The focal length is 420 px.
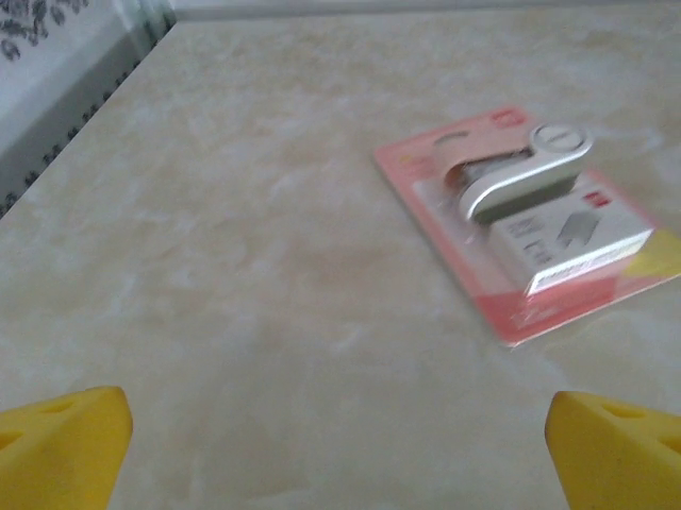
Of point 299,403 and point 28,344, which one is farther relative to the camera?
point 28,344

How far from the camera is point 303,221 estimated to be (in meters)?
0.224

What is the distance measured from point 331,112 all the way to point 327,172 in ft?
0.202

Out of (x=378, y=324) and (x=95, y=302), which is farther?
(x=95, y=302)

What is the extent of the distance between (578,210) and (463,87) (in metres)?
0.137

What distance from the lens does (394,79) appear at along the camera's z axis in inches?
11.66

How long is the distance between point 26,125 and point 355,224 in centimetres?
29.1

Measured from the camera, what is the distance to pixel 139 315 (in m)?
0.201

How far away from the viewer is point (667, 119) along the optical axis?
234mm

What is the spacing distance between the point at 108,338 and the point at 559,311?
200 mm

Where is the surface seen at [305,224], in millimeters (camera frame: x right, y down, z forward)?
(-15, -18, 222)

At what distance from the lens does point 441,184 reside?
0.215 meters

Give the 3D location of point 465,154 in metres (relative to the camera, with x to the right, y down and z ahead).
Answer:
(0.064, -0.050, 0.201)

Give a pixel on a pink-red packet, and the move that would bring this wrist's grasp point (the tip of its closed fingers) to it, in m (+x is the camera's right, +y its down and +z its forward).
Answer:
[532,228], offset (0.085, -0.047, 0.086)

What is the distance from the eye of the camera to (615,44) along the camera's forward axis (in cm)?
28.7

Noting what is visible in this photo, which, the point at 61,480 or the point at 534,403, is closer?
the point at 61,480

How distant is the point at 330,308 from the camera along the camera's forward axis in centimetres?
19.0

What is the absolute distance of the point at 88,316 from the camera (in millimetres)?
205
